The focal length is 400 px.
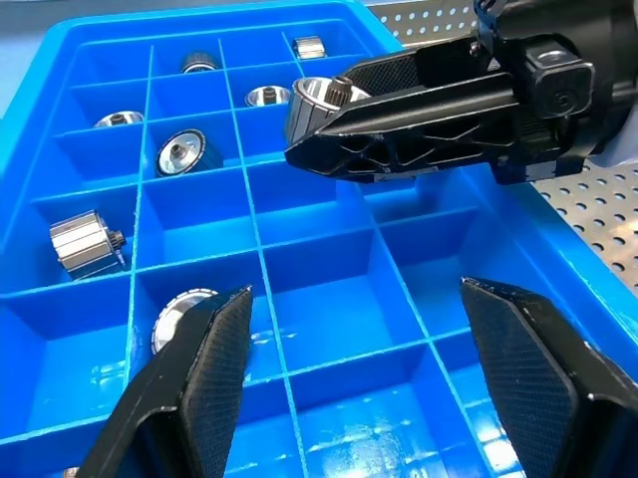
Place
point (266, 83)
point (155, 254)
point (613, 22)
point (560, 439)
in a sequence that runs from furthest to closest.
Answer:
point (266, 83), point (155, 254), point (613, 22), point (560, 439)

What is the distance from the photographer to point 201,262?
164mm

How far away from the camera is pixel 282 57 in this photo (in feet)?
0.93

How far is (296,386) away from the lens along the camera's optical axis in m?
0.14

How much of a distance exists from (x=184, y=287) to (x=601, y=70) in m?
0.17

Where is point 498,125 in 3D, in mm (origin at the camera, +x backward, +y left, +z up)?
(-126, -59, 39)

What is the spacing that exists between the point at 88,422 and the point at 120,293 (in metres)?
0.06

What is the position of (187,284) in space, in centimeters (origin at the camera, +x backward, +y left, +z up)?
(-17.1, 5.7, -1.7)

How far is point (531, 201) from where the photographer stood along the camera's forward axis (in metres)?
0.15

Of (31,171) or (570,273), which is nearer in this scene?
(570,273)

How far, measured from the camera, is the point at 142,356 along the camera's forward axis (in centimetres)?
14.7

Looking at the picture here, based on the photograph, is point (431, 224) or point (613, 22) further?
point (431, 224)

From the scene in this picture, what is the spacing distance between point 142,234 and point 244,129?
0.09 m

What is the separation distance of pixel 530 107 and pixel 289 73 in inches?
6.65

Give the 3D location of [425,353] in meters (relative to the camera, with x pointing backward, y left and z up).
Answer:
(-0.143, -0.039, -0.040)

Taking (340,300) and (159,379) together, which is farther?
(340,300)

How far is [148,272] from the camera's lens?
159 millimetres

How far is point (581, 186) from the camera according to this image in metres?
0.32

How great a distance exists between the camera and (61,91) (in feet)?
0.71

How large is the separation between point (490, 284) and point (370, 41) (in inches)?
8.36

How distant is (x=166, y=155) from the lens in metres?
0.21

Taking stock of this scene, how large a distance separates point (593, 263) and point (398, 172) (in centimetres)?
7.4

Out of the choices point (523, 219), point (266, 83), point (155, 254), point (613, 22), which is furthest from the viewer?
point (266, 83)
